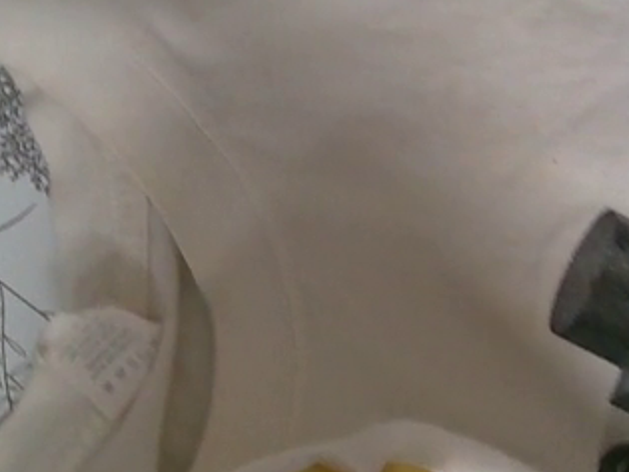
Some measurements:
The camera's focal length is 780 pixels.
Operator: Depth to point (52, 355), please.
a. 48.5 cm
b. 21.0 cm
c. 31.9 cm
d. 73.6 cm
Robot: b
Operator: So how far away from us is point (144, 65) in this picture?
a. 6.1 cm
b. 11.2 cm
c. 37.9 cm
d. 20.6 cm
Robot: d
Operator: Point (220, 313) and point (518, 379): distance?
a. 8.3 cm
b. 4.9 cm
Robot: a
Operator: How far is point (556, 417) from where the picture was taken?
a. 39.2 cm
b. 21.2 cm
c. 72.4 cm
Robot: b
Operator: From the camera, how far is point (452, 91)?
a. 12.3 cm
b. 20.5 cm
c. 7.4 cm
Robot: b
